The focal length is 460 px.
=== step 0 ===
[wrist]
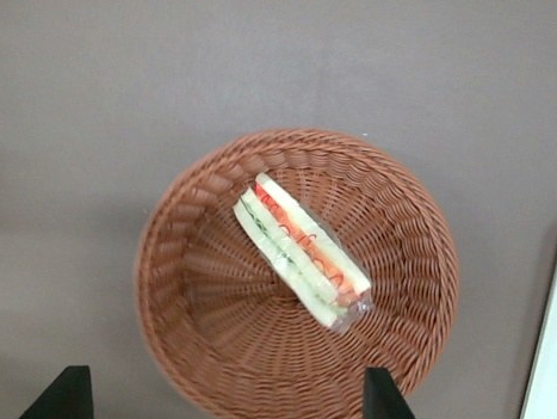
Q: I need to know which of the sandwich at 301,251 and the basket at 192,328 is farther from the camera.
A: The basket.
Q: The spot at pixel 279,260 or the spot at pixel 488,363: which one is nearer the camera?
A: The spot at pixel 279,260.
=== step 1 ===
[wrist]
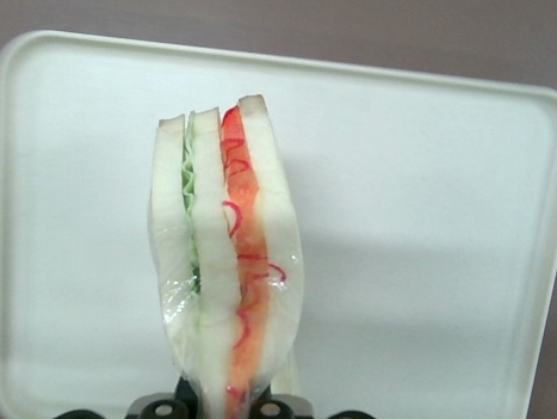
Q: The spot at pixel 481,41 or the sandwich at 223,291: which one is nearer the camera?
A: The sandwich at 223,291.
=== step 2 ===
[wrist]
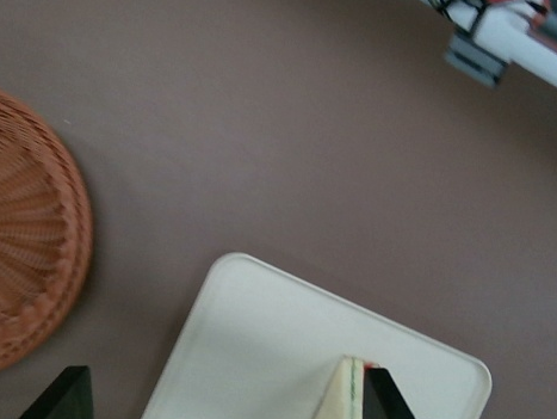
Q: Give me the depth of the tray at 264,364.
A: 52.5 centimetres.
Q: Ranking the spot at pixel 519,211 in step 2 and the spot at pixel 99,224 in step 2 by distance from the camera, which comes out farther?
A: The spot at pixel 519,211 in step 2.
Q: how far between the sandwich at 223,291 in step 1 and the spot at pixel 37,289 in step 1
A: 23.2 centimetres.
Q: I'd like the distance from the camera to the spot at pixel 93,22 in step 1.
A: 29.0 centimetres.
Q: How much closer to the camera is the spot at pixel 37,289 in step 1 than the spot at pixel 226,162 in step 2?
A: 21.8 centimetres.
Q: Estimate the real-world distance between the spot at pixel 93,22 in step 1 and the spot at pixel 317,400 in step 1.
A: 29.6 centimetres.
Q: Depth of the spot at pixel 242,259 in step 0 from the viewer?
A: 44.8 centimetres.
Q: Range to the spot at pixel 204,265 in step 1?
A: 12.9 centimetres.
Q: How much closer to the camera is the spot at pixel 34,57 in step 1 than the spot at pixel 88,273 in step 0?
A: 18.3 centimetres.
